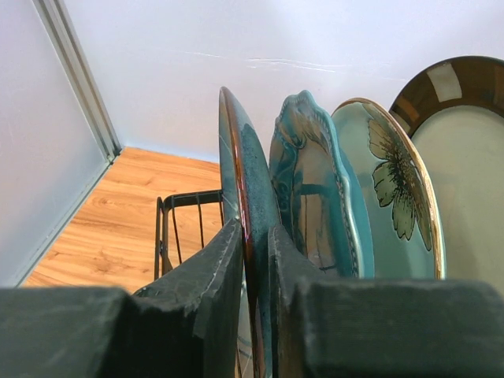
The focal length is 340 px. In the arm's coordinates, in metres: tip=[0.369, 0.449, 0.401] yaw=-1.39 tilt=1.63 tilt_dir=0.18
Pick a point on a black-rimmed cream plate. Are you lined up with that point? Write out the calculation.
Black-rimmed cream plate: pixel (494, 129)
Where the gripper would land if lowered vertically: (255, 227)
Gap right in the image ≈ 0.152 m
Gap up in the image ≈ 0.089 m
Image right, in the arm's axes = (cos(yaw), sin(yaw)) = (cos(-1.39), sin(-1.39)) = (0.180, -0.984)
Image up, in the arm's axes = (-sin(yaw), cos(yaw)) = (0.984, 0.180)
Move = gap right × image right + gap up × image up = 0.152 × (0.180, -0.984) + 0.089 × (0.984, 0.180) = (0.115, -0.134) m
New position = tip + move = (0.369, 0.449) + (0.115, -0.134) = (0.484, 0.315) m
Distance to move = √(0.115² + (-0.134)²) = 0.177 m
Lined up (within 0.02 m)? 0.177 ≥ 0.02, so no
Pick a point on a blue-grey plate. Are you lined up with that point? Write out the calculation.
Blue-grey plate: pixel (250, 204)
Where the gripper would land if lowered vertically: (255, 227)
Gap right in the image ≈ -0.002 m
Gap up in the image ≈ 0.001 m
Image right, in the arm's axes = (cos(yaw), sin(yaw)) = (cos(-1.39), sin(-1.39)) = (0.180, -0.984)
Image up, in the arm's axes = (-sin(yaw), cos(yaw)) = (0.984, 0.180)
Move = gap right × image right + gap up × image up = -0.002 × (0.180, -0.984) + 0.001 × (0.984, 0.180) = (0.001, 0.002) m
New position = tip + move = (0.369, 0.449) + (0.001, 0.002) = (0.370, 0.451) m
Distance to move = √(0.001² + 0.002²) = 0.002 m
Lined up (within 0.02 m)? 0.002 < 0.02, so yes
